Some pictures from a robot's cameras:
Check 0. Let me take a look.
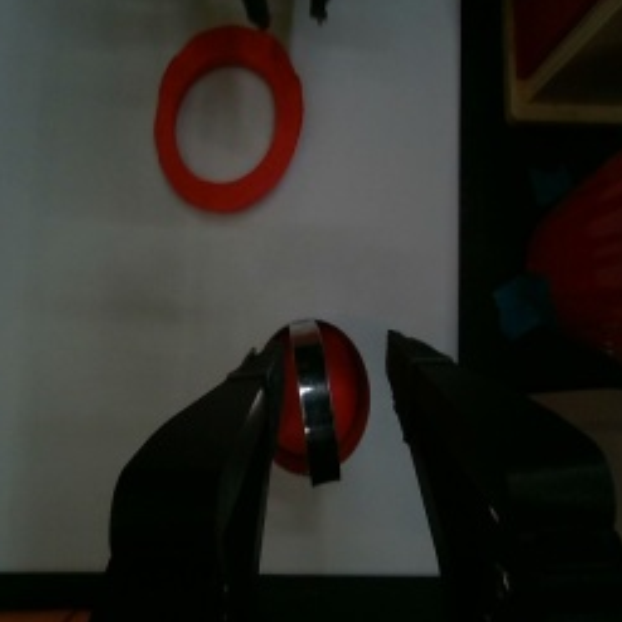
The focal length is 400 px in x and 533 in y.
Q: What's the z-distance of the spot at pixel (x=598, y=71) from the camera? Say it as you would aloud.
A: Nineteen centimetres.
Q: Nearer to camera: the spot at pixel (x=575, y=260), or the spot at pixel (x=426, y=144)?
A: The spot at pixel (x=575, y=260).
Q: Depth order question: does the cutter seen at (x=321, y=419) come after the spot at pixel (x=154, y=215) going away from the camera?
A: No.
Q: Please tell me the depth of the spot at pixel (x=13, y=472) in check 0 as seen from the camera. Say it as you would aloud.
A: Nineteen centimetres.
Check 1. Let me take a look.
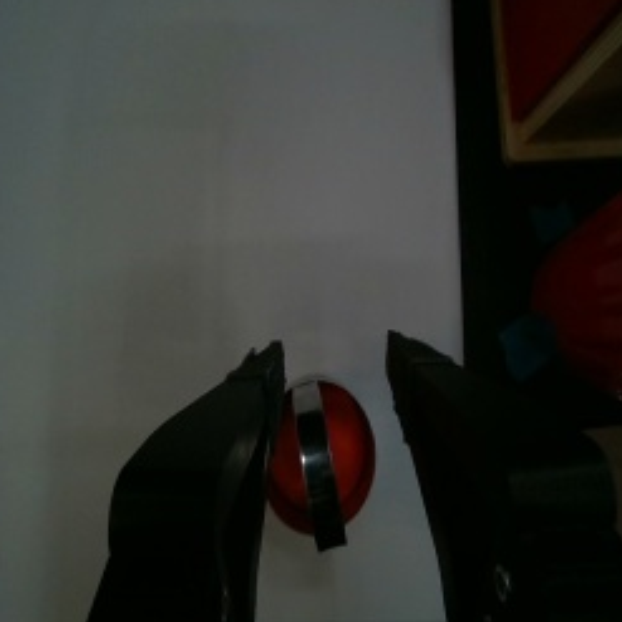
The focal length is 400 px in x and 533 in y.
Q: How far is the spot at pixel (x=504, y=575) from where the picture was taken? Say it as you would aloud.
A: Seven centimetres.
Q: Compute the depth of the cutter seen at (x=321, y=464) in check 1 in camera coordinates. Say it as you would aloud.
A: Fourteen centimetres.
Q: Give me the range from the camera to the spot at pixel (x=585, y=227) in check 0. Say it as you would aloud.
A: Sixteen centimetres.
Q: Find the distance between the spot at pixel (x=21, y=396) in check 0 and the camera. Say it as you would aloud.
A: Nineteen centimetres.
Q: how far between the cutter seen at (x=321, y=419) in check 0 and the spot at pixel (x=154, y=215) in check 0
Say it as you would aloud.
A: Twelve centimetres.
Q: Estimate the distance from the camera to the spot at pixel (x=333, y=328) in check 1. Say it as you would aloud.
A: Twenty centimetres.
